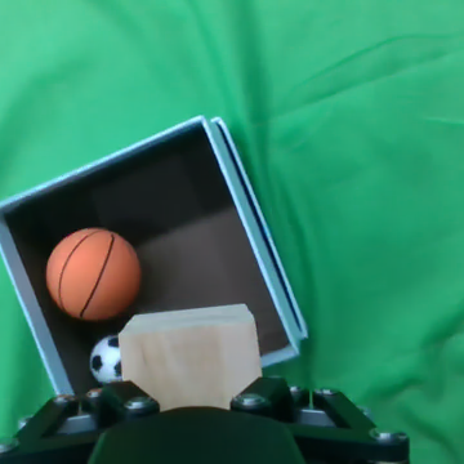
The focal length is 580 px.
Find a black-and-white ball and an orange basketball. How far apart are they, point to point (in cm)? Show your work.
Black-and-white ball: at (105, 360), depth ≈ 38.1 cm
Orange basketball: at (93, 268), depth ≈ 35.6 cm
Gap across the image ≈ 6.2 cm
Depth gap = 38.1 - 35.6 = 2.5 cm
Distance = √(gap across the image² + depth gap²) = √(6.2² + 2.5²) = 6.7 cm
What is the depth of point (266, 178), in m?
0.398
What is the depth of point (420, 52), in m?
0.382
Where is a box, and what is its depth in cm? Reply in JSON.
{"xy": [165, 192], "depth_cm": 40.6}
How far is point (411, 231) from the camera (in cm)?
38.7
